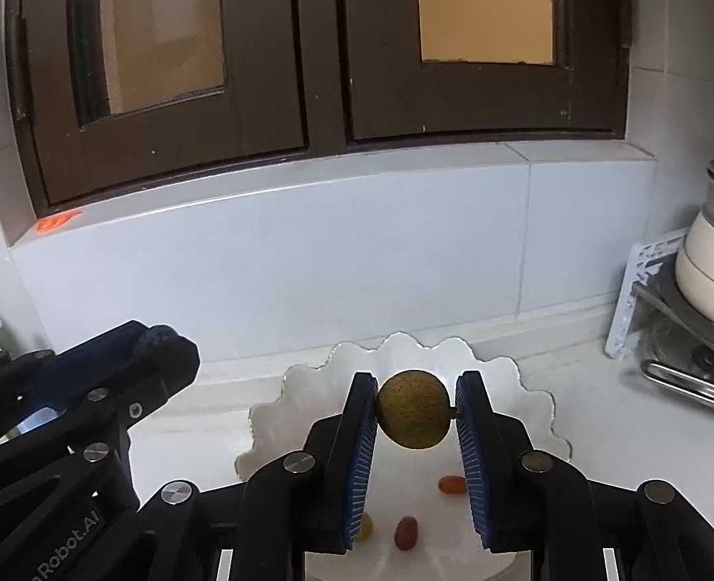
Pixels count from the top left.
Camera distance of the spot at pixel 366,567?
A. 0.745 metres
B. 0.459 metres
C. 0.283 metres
C

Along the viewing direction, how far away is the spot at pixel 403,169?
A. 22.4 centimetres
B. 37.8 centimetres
B

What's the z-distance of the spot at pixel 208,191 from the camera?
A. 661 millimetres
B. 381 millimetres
B

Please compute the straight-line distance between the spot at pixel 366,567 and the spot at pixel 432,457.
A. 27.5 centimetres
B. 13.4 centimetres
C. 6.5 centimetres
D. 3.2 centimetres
B

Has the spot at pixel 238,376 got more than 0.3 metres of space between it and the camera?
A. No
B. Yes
B

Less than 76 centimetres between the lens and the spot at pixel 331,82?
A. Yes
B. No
A

